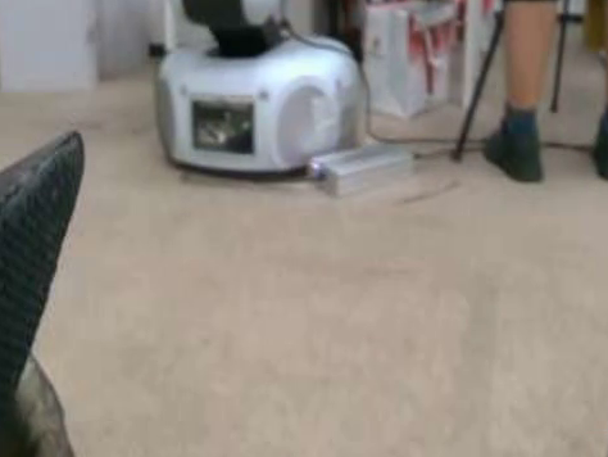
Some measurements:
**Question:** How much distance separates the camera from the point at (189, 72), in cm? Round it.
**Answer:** 152 centimeters or so.

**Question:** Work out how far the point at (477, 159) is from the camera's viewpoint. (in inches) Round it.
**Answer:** Somewhere near 65 inches.

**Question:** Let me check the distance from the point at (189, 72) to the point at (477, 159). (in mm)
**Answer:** Around 774 millimeters, point to point.

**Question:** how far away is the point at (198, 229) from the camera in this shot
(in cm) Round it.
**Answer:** I'd say 136 centimeters.

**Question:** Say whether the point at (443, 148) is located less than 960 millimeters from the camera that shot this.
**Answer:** No

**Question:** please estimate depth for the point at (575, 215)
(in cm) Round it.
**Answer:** Close to 135 centimeters.

